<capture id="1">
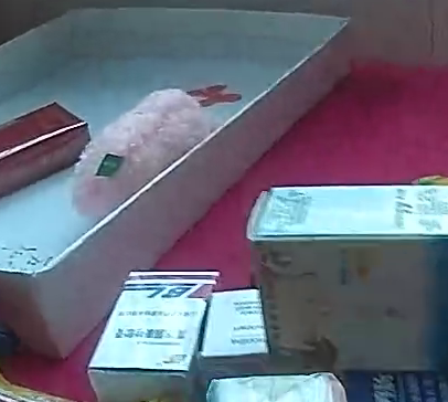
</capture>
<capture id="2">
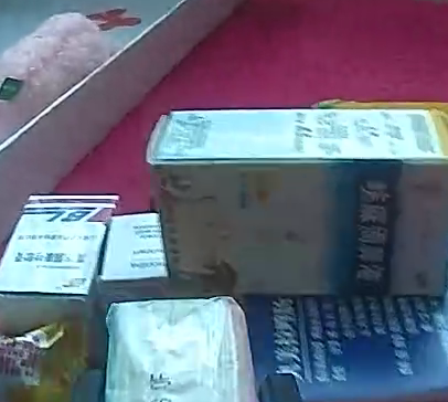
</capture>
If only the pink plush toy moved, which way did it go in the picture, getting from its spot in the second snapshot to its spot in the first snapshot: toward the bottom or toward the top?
toward the bottom
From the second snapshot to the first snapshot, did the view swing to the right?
no
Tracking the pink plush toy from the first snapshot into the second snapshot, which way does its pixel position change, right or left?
left
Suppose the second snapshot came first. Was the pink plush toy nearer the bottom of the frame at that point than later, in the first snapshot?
no
